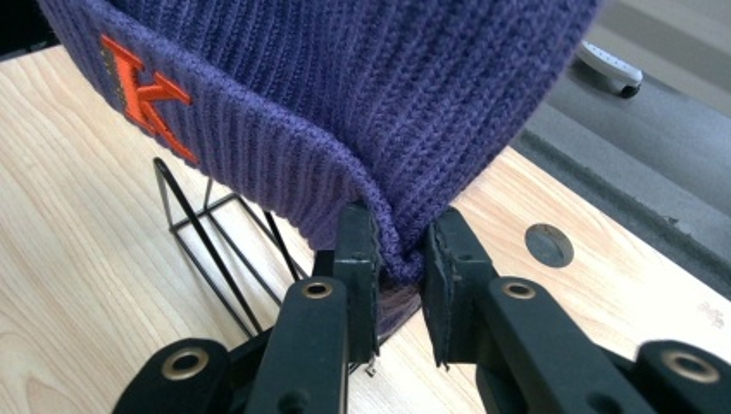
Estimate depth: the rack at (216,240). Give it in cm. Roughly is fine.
33 centimeters
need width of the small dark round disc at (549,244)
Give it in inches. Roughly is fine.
2 inches
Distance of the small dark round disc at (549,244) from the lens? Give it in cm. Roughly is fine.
37 centimeters
